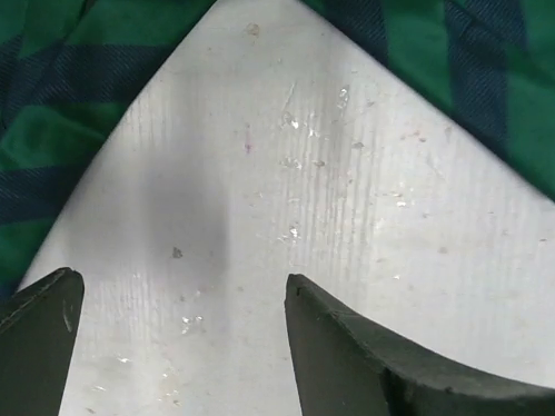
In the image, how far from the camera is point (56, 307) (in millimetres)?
116

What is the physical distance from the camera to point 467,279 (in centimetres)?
22.6

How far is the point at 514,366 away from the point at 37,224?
8.80 inches

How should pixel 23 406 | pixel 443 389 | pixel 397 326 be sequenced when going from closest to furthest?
1. pixel 443 389
2. pixel 23 406
3. pixel 397 326

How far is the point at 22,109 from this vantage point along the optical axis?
0.563 ft

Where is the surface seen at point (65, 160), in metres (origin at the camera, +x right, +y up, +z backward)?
(-0.084, 0.019, -0.180)

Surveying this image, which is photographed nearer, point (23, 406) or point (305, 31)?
point (23, 406)

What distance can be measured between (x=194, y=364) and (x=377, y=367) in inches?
5.88

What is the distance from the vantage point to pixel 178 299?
0.204 metres

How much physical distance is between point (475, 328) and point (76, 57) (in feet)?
0.678

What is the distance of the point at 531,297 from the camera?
23.3 centimetres

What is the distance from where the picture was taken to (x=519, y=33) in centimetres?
20.4

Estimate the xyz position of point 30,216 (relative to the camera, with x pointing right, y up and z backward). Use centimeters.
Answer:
(-9.9, -0.3, -18.1)

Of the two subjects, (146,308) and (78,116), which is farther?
(146,308)

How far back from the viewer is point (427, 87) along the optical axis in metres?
0.203

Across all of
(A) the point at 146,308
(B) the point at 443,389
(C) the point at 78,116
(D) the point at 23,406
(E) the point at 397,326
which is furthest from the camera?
(E) the point at 397,326

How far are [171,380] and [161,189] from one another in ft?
0.289

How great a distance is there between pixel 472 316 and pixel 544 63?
4.25 inches

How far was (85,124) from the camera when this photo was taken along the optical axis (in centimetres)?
18.0

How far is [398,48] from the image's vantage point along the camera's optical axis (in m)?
0.198

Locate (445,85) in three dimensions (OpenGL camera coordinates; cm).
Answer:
(6.4, 4.8, -20.3)

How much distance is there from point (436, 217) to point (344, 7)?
9.4cm

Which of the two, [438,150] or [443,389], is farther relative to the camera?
[438,150]
